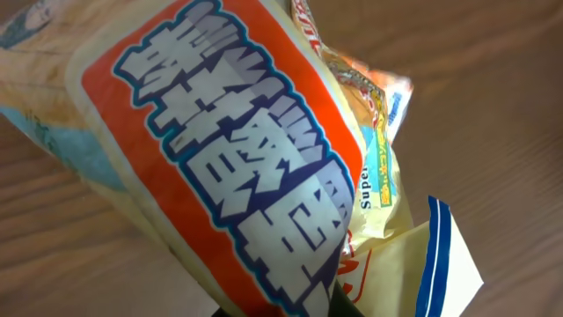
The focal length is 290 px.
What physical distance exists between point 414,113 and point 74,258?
0.854 feet

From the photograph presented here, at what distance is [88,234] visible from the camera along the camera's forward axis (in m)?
0.18

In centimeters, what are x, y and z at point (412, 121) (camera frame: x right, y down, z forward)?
(10.3, -3.0, 22.6)

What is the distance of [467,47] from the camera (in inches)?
9.59

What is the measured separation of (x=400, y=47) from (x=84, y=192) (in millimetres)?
255

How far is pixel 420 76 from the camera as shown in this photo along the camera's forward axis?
23.2cm

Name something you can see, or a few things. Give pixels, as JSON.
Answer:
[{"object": "snack bag", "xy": [237, 176]}]

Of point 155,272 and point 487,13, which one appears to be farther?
point 487,13

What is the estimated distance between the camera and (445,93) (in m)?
0.23

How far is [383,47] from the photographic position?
230 mm

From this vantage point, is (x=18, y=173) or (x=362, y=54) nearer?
(x=18, y=173)

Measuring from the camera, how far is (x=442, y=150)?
8.99 inches

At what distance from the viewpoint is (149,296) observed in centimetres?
18.1

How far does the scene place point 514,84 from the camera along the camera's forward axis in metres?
0.25

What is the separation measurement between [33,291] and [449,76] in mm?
333

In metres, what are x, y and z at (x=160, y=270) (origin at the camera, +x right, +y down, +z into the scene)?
(-0.079, 0.072, 0.184)

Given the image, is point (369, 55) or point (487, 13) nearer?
point (369, 55)

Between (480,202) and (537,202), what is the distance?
0.06 metres
